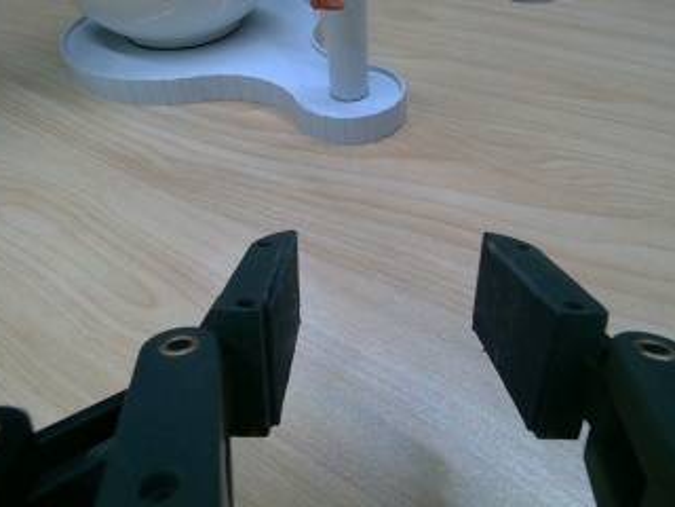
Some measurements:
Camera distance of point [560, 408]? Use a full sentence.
Point [560, 408] appears at a camera distance of 7.6 centimetres.

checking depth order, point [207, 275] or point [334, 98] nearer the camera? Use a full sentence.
Comparing point [207, 275] with point [334, 98], the nearer to the camera is point [207, 275].

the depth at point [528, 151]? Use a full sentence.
The depth of point [528, 151] is 21.8 centimetres.

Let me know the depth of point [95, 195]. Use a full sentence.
From where the picture was taken, point [95, 195] is about 20.9 centimetres away.

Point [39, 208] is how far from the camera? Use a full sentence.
Point [39, 208] sits 20.4 centimetres from the camera.

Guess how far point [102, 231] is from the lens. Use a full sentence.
The camera is separated from point [102, 231] by 19.2 centimetres.

